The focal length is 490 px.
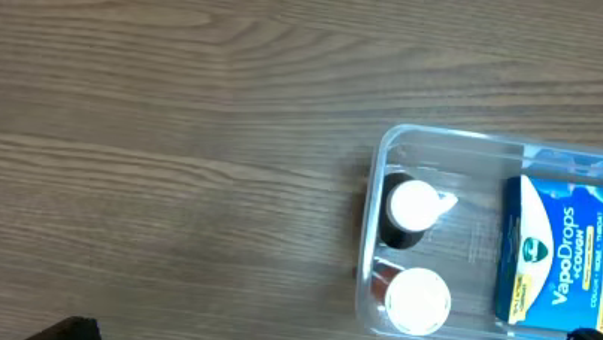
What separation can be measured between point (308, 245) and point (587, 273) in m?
0.211

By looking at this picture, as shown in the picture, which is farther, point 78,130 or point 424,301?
point 78,130

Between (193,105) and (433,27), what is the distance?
21.4cm

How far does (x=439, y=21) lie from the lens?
415 millimetres

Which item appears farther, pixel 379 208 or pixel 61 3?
pixel 61 3

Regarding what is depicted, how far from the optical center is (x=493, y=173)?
374mm

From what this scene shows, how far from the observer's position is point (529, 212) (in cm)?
35.2

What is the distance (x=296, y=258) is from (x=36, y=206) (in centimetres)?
20.5

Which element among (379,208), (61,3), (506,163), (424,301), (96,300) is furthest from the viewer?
(61,3)

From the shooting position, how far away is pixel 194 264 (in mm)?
382

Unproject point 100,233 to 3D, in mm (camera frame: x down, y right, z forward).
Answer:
(49, -155, 384)

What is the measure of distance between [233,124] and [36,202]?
0.163m

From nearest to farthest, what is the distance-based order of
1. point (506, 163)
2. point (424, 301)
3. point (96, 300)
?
point (424, 301), point (506, 163), point (96, 300)

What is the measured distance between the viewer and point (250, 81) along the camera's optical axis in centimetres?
40.3

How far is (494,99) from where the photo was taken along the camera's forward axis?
15.99 inches

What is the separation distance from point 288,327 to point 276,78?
0.200 metres

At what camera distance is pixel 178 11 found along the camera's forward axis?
41.1cm

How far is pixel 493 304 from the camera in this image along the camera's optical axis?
1.241 ft

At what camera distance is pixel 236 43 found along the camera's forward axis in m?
0.408

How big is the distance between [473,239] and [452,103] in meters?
0.115

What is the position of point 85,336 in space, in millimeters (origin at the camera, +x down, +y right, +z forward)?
(31, -40, 93)

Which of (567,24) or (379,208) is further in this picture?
(567,24)

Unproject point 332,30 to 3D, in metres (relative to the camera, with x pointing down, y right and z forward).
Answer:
(-0.118, 0.026, 0.411)
